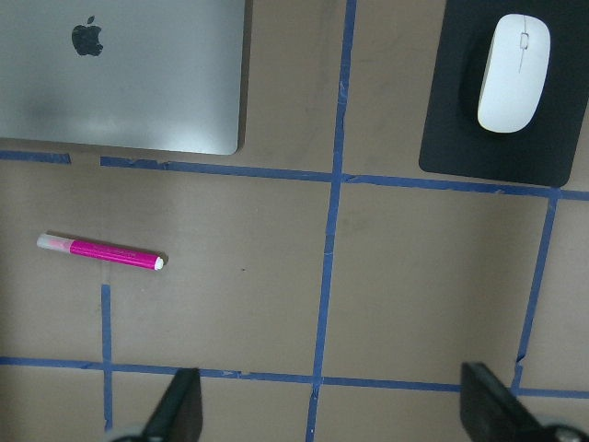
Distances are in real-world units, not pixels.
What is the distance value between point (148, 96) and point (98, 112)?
54 millimetres

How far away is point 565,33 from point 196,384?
1.586 feet

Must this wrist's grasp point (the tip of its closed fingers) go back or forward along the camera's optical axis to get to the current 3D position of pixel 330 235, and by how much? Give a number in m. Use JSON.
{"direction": "forward", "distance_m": 0.310}

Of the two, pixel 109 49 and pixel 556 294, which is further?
pixel 556 294

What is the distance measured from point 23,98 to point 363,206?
365mm

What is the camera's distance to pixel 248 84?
43.5cm

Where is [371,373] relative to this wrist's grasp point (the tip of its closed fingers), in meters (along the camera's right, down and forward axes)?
(0.077, 0.123, 0.348)

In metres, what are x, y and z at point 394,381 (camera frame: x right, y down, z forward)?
(0.117, 0.192, 0.511)

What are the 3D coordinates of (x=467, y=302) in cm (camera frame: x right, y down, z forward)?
(19.6, 9.3, 48.9)

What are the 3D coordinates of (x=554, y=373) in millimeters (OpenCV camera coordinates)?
(309, 183, 511)

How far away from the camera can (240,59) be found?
423 mm

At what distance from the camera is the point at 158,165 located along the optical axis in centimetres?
45.3

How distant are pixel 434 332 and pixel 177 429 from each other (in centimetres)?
43.2

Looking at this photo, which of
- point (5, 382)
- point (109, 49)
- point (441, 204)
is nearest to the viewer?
point (109, 49)

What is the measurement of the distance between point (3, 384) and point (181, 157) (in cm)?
35.4

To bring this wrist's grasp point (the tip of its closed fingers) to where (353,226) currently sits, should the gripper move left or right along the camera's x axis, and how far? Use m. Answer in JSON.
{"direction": "right", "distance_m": 0.051}

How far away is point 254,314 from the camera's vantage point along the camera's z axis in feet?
1.610

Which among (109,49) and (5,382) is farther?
(5,382)

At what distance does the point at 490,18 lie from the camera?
424 millimetres

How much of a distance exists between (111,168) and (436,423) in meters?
0.482

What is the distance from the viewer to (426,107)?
441 mm

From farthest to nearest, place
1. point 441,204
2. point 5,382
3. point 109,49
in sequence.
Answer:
1. point 5,382
2. point 441,204
3. point 109,49

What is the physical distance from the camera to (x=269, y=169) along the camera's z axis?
45.3 centimetres

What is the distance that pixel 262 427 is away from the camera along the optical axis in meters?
0.524

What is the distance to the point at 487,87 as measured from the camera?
1.366 feet

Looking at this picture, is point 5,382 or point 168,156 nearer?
point 168,156

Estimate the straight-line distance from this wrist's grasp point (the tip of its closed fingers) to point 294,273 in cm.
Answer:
32.0
